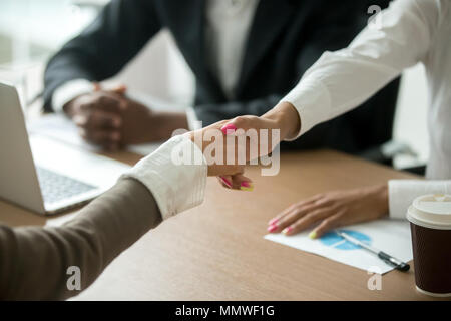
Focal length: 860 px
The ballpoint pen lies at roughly 1181 mm from the camera.
